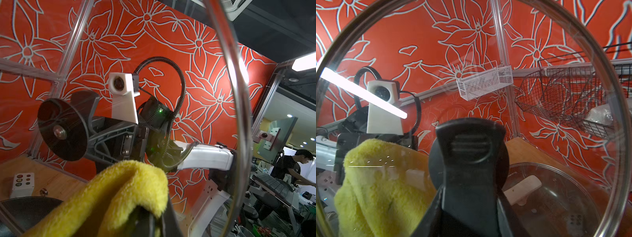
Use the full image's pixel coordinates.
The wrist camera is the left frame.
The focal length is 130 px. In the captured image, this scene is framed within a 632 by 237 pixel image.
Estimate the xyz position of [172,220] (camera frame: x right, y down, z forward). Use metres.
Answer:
(0.007, 0.049, 0.070)

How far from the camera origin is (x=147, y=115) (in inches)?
11.32

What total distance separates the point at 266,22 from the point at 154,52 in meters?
2.614

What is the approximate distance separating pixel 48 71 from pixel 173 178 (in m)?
0.809

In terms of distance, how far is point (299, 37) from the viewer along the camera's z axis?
7.001 feet

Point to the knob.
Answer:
(61, 131)

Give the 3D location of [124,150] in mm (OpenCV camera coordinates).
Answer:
(-51, 45, 204)

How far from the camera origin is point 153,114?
0.289 metres

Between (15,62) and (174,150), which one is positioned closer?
(174,150)

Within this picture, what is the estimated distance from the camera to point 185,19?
66.0 cm

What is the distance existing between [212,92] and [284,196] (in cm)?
50.8

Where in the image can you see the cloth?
[125, 191]

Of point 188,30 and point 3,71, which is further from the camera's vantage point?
point 188,30

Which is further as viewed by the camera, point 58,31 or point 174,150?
point 58,31

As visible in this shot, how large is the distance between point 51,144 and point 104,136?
52 mm

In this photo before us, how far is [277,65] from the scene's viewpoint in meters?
0.670

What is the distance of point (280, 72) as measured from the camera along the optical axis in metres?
0.650

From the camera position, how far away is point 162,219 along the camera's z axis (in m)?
0.070

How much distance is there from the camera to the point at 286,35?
7.295 feet
